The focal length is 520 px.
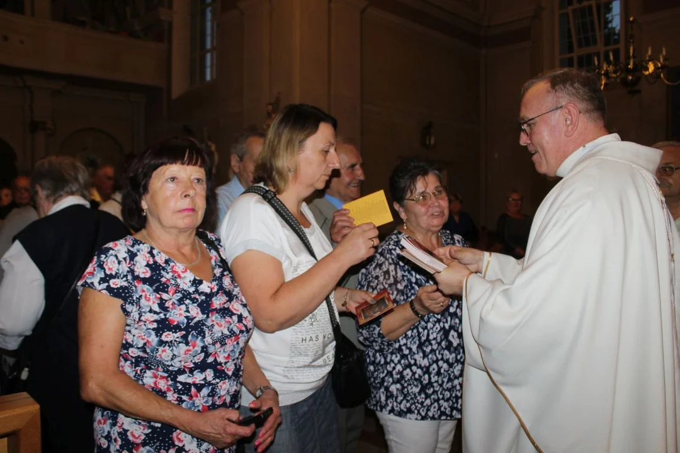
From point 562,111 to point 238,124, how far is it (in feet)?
31.1

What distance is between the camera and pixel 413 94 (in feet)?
39.4

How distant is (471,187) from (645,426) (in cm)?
1198

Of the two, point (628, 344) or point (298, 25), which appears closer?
point (628, 344)

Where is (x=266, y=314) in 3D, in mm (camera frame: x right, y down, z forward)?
(-290, 347, 2033)

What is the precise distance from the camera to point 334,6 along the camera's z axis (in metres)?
9.55

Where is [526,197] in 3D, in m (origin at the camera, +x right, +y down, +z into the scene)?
(4.62, -0.73, 12.84)

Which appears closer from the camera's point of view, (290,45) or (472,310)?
(472,310)

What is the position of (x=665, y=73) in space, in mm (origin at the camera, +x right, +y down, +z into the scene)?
(6232, -2938, 9930)

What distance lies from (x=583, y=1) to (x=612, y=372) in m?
13.1

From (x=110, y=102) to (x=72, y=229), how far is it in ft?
45.6

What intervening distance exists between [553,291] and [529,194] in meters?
11.6

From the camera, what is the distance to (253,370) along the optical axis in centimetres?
216

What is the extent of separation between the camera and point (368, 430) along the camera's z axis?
16.3ft

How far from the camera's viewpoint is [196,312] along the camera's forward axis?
1925 mm

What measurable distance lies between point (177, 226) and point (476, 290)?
1.21 metres

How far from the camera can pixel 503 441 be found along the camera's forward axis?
7.01 feet

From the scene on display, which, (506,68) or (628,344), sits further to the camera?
(506,68)

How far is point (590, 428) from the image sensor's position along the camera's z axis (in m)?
1.87

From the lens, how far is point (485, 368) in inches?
83.0

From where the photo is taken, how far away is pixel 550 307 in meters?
1.89

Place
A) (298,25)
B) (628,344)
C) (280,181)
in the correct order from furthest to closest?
(298,25) > (280,181) > (628,344)

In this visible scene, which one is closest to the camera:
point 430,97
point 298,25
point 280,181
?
point 280,181
